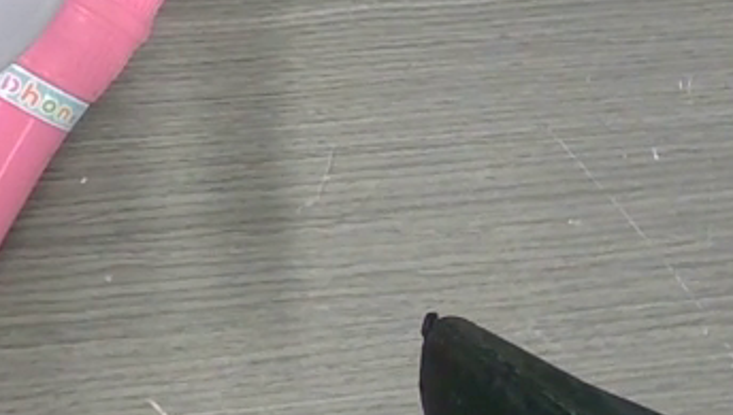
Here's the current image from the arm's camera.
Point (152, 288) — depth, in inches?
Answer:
Maybe 10.6 inches.
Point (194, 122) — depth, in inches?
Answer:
Maybe 10.6 inches.
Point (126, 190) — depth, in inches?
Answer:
Maybe 10.5 inches.
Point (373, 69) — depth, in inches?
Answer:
Maybe 11.1 inches.
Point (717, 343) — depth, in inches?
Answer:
Maybe 12.5 inches.
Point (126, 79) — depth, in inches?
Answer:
Maybe 10.3 inches.
